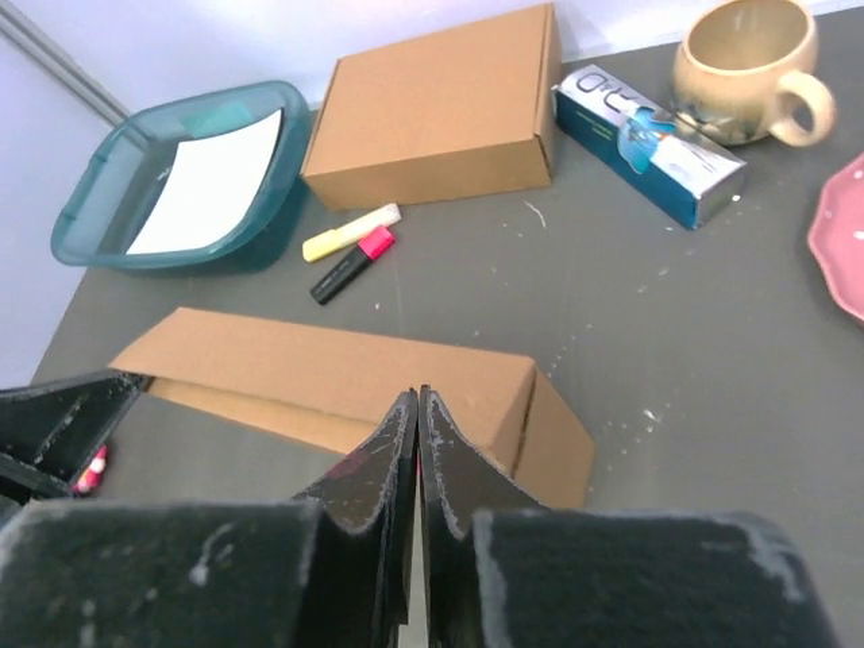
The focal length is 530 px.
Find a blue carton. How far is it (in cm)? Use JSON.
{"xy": [677, 168], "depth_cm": 42.2}
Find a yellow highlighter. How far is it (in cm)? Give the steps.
Location: (328, 242)
Edges: (302, 254), (399, 210)
Apparent span = sqrt((399 - 302)**2 + (254 - 210)**2) = 107 px
True span ~ 11.9 cm
Distance from the camera = focal length * true span / apparent span = 530 * 11.9 / 107 = 58.9 cm
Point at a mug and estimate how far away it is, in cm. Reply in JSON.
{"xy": [731, 73], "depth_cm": 38.4}
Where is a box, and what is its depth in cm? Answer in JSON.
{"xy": [439, 115], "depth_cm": 52.6}
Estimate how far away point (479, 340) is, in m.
0.47
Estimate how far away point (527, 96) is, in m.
0.49
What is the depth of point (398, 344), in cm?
27.4
